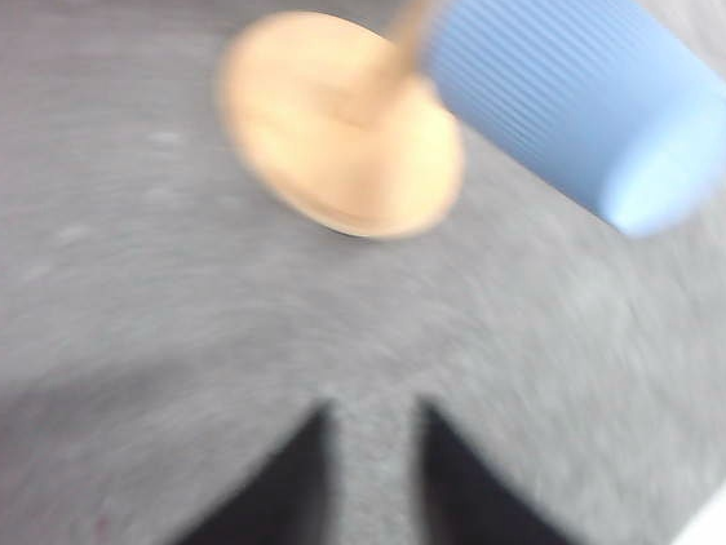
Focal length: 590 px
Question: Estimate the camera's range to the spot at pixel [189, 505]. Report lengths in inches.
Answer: 8.9 in

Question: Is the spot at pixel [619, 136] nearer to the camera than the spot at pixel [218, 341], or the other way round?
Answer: The spot at pixel [619, 136]

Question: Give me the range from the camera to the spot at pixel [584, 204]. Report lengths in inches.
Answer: 8.0 in

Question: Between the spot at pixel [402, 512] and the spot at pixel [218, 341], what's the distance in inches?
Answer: 4.4 in

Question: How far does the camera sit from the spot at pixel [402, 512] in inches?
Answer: 10.4 in

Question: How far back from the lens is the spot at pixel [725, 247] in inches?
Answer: 19.9 in

